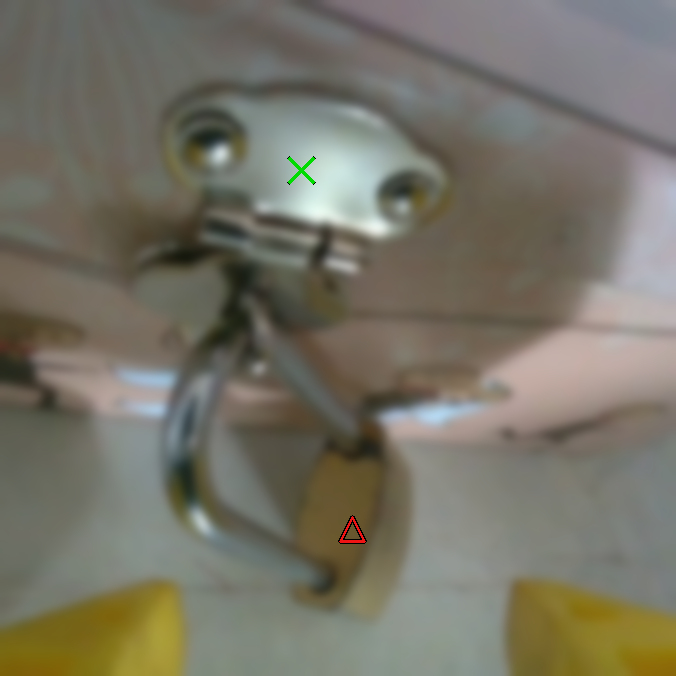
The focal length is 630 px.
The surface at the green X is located 0.07m from the end effector's fingertips.
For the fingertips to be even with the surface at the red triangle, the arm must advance 0.01m.
